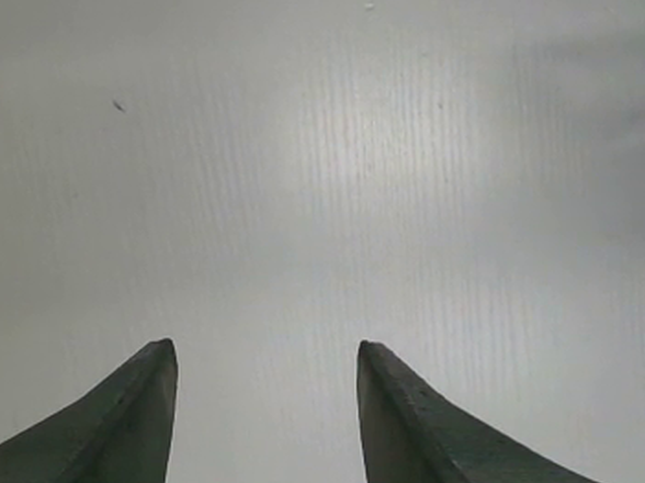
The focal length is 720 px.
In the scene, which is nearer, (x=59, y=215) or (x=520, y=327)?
(x=59, y=215)

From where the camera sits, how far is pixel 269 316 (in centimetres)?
38.9

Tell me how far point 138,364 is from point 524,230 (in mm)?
307

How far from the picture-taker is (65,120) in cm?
35.8

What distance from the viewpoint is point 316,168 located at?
376 millimetres

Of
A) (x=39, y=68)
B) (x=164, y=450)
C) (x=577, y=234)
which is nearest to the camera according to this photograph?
(x=164, y=450)

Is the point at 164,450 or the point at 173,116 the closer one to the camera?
the point at 164,450

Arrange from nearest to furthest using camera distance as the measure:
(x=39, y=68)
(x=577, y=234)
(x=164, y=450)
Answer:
(x=164, y=450) → (x=39, y=68) → (x=577, y=234)

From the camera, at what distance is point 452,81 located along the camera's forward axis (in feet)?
1.231

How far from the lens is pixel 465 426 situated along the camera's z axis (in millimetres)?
98

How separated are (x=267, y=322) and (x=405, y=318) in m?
0.075

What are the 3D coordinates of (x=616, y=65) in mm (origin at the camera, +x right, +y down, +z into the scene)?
(150, -90, 383)

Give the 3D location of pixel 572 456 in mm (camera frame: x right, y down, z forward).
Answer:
(145, 126, 425)

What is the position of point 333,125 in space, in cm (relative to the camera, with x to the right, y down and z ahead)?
(0.5, -5.9, 37.3)

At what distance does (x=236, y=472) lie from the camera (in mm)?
404

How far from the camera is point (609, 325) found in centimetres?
41.1

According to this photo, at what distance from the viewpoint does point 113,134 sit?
0.362 m

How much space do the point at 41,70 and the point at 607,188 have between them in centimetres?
29.9

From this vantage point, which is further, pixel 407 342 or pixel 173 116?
pixel 407 342

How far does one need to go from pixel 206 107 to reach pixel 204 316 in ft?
0.361

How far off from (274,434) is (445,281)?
12.7 centimetres

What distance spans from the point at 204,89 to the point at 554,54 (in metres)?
0.178

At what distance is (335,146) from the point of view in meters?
0.375
